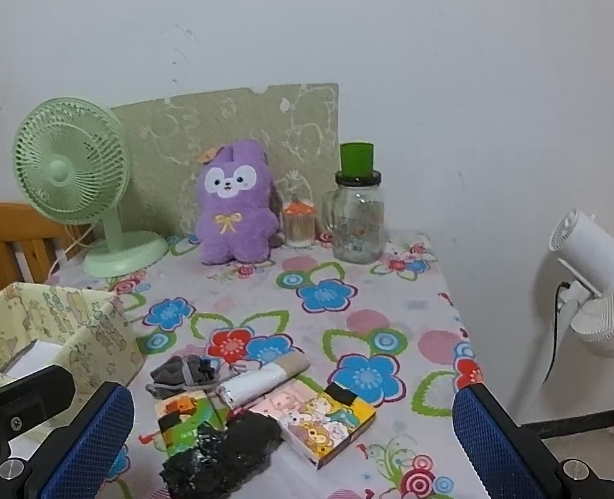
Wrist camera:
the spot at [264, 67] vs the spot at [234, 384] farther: spot at [264, 67]
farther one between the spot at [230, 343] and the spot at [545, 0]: spot at [545, 0]
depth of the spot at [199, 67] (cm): 64.0
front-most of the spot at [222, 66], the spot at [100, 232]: spot at [222, 66]
